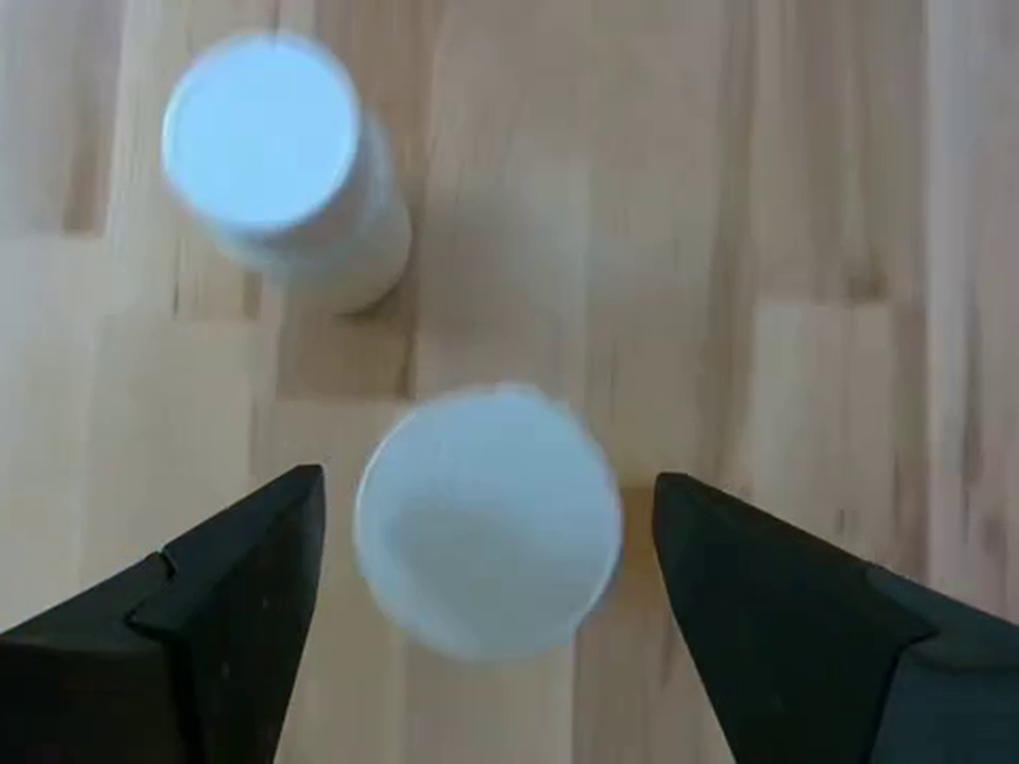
Should a rope on the white bottle located at (279, 170) be pulled leftwards to centre it in the frame?
Answer: No.
To put the white bottle located at (279, 170) at the image centre by sliding the object itself, should it move left or right?
Answer: Right.
If the camera panned right, would the white cap located at (266, 107)'s distance from the centre of the view grow?
Answer: Yes.
